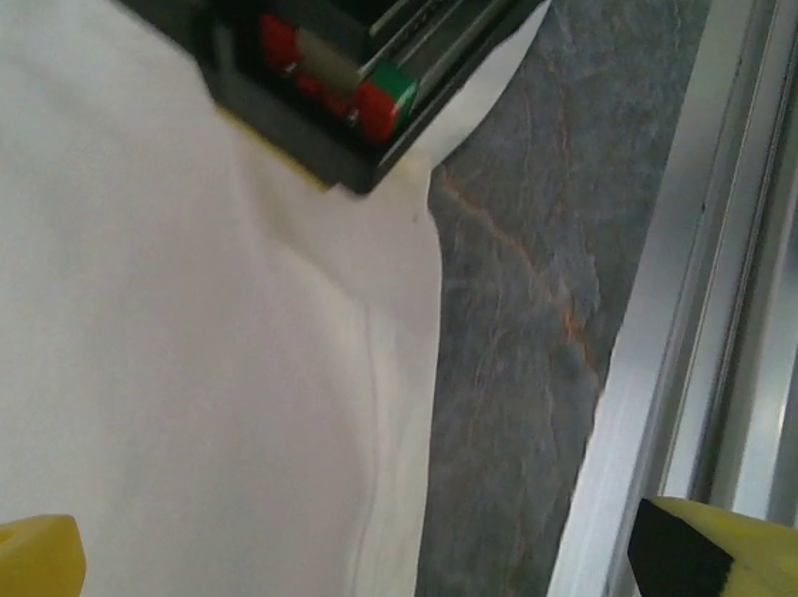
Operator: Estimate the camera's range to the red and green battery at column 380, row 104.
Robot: It's about 65 millimetres away.
